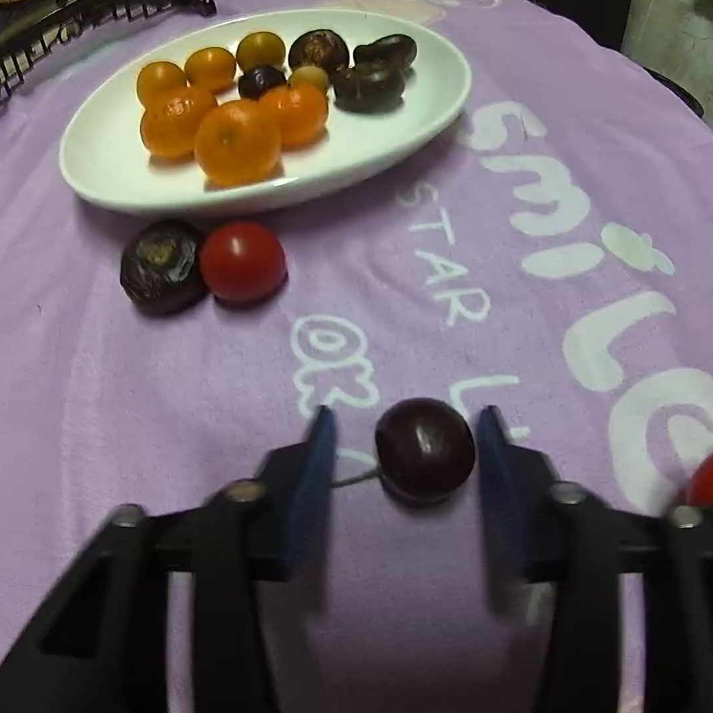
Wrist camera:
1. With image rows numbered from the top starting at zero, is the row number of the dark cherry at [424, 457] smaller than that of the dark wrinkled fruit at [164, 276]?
no
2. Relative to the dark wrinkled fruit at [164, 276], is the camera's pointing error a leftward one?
no
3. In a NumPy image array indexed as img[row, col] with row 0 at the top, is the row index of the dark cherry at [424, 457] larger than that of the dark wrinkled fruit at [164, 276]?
yes
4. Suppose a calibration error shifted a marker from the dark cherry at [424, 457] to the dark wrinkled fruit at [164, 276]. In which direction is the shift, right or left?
left
